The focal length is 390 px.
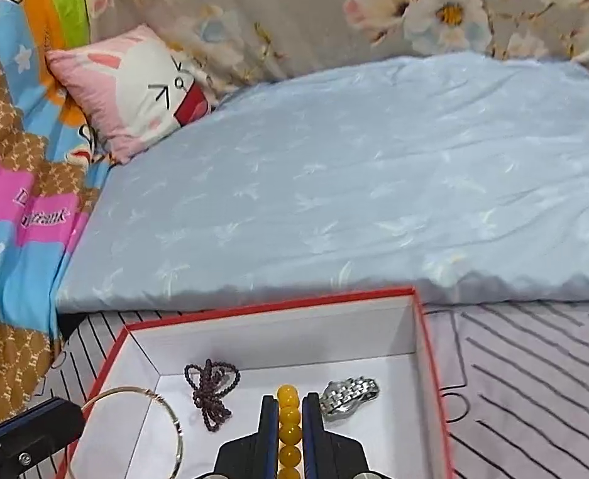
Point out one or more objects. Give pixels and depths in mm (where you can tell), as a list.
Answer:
- yellow bead bracelet (290, 456)
- silver watch (349, 396): 243 mm

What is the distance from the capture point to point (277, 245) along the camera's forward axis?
38.1 cm

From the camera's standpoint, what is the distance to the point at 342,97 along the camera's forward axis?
0.810 meters

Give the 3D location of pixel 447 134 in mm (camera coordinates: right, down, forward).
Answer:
(223, -163, 535)

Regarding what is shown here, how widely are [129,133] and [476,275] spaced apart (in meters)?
0.791

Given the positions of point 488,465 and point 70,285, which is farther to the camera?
point 70,285

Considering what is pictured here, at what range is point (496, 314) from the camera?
11.12 inches

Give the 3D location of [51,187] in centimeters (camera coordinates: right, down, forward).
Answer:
(-43.1, -11.2, 60.2)

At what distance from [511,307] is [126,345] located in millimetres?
317

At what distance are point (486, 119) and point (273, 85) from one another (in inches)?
23.49

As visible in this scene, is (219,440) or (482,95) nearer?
(219,440)

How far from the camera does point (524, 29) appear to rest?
0.760 meters

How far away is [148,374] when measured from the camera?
301 mm

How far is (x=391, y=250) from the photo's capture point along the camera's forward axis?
0.330 meters

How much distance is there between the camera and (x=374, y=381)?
251 mm

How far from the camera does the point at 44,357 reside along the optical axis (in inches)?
15.34

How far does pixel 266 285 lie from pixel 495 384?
202mm

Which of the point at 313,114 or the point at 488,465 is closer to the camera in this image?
the point at 488,465
